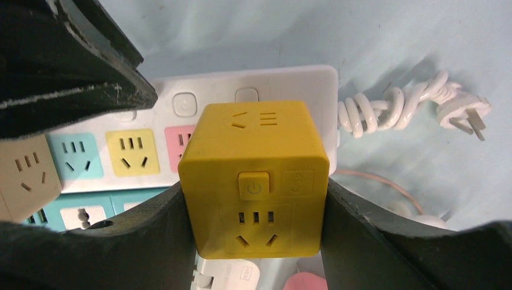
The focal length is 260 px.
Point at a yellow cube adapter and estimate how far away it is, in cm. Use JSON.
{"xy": [253, 167], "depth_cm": 10.0}
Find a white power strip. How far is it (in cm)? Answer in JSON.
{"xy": [125, 159], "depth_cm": 18.3}
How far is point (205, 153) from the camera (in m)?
0.102
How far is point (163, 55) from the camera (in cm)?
19.2
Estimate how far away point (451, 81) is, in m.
0.199
